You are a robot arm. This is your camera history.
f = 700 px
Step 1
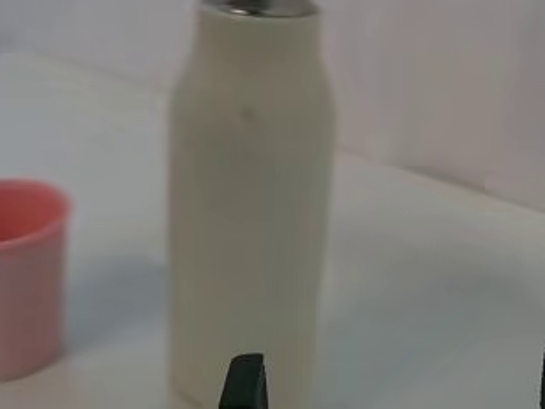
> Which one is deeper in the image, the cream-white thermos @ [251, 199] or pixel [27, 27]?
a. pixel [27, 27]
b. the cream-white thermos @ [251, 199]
a
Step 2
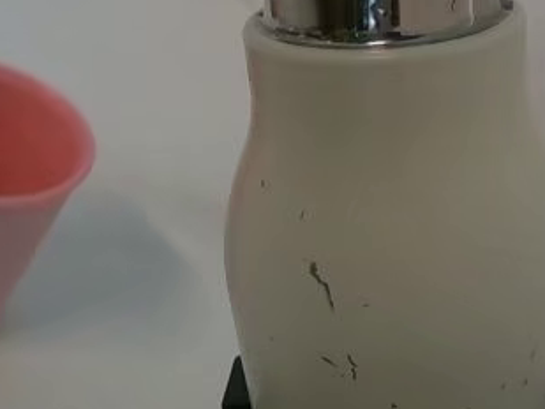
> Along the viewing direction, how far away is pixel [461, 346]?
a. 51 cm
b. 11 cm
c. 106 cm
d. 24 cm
b
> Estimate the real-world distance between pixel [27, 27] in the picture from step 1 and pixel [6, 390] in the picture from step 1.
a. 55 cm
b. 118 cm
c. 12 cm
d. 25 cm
a
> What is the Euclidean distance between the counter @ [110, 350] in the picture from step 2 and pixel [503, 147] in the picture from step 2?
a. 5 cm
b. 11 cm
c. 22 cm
c
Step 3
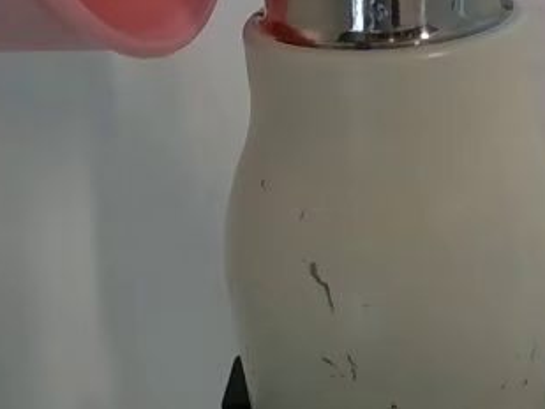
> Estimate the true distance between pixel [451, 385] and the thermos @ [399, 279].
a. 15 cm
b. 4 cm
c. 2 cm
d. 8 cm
c
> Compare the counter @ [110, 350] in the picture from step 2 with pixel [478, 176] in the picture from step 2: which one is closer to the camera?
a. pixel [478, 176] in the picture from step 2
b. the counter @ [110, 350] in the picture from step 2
a
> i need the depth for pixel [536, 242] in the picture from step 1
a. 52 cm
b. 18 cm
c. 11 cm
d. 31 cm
a
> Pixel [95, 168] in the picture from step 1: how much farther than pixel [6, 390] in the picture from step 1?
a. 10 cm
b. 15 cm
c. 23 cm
c
